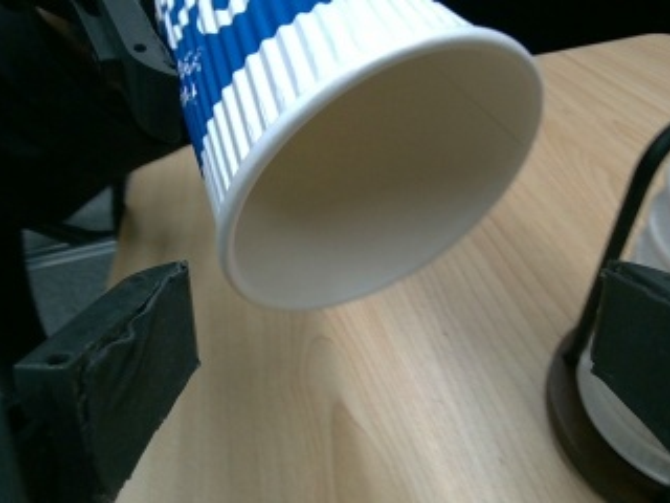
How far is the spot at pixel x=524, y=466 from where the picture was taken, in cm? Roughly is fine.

About 19 centimetres

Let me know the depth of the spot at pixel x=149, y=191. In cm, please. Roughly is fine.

About 38 centimetres

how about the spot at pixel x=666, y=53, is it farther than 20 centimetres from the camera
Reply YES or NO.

YES

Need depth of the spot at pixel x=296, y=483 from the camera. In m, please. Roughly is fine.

About 0.19 metres

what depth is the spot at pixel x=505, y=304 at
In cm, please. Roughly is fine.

About 25 centimetres

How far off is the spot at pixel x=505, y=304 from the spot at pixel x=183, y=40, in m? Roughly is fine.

About 0.21 metres

